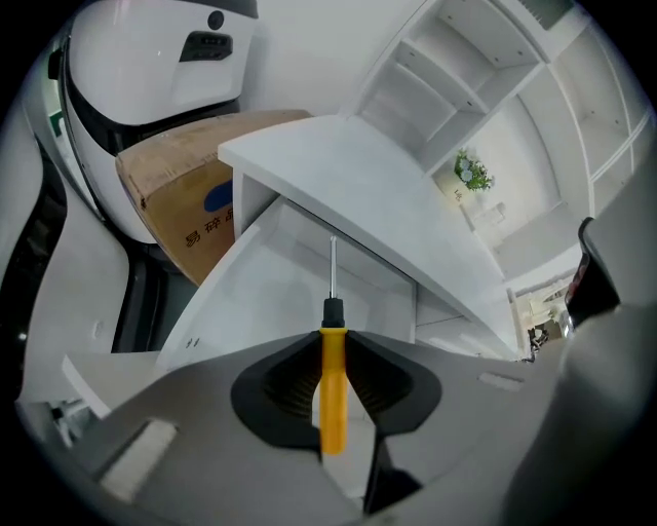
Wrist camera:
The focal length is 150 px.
Estimate the camera's range to the open drawer at (258, 283).
25.5 centimetres

Give the depth of point (272, 235) relative to the camera.
29.9 centimetres

How much is the distance from the open drawer at (258, 283) to point (272, 235)?
10.0 centimetres

How far is point (286, 160) from point (211, 316)?
24.0 centimetres

Quick one: point (283, 309) nearer the lens than point (211, 316)? (yes/no)
No

Does point (238, 341) appear deeper in the image than point (404, 234)? (yes/no)
Yes

